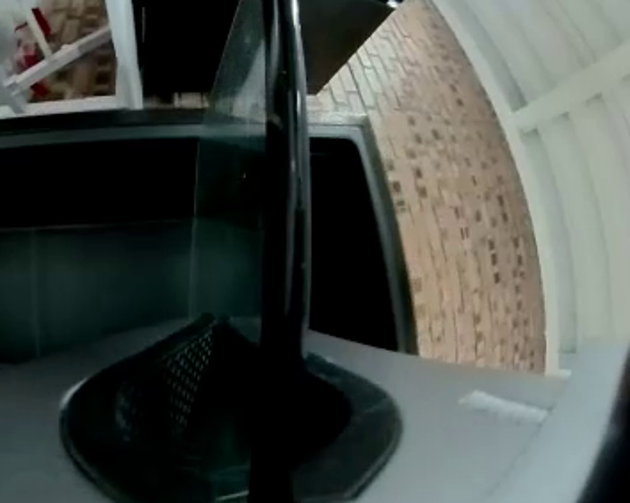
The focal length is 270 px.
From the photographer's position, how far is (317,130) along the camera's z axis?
0.994ft

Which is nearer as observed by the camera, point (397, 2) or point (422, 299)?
point (397, 2)

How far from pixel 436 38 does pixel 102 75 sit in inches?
69.44

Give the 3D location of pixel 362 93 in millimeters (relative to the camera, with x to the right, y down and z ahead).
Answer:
(202, -554, 898)

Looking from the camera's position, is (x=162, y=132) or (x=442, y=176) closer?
(x=162, y=132)

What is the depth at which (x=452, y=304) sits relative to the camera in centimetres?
100.4

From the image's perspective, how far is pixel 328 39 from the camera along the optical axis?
1.488 feet

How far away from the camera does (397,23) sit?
113.8cm

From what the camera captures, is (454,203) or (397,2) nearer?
(397,2)

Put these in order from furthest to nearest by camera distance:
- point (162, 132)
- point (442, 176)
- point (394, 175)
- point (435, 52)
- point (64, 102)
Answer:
1. point (435, 52)
2. point (442, 176)
3. point (394, 175)
4. point (64, 102)
5. point (162, 132)

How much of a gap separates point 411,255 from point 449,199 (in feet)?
1.069

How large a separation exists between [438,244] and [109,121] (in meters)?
1.029

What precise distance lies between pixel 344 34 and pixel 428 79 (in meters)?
0.930

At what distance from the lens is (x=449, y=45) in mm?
1384

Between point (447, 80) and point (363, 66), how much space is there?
2.008 feet

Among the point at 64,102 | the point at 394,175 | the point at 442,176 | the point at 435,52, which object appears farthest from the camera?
the point at 435,52

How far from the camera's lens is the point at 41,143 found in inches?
5.80

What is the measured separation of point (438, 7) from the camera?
1499 millimetres

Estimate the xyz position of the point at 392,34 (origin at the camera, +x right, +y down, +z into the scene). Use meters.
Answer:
(0.454, -0.998, 1.087)

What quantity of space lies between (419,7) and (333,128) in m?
1.817

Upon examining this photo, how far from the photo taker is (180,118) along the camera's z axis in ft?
0.730

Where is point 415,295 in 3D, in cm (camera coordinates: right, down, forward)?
(32.1, 14.4, 90.5)

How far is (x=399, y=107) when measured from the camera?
99.0cm
